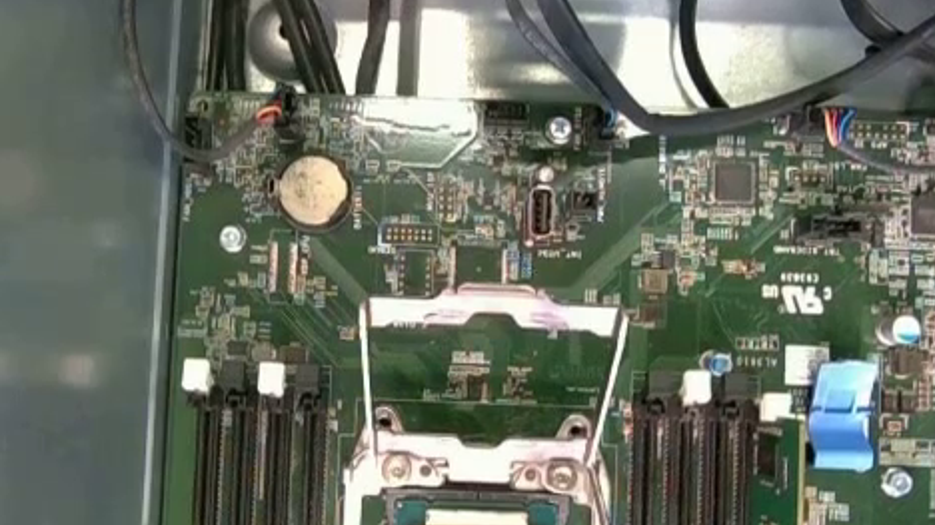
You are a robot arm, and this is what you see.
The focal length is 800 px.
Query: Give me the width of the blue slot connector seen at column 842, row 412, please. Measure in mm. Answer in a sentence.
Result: The real-world width of the blue slot connector seen at column 842, row 412 is close to 17 mm.
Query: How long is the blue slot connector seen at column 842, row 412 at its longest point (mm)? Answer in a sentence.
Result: A ruler laid along the blue slot connector seen at column 842, row 412 would read about 30 mm.
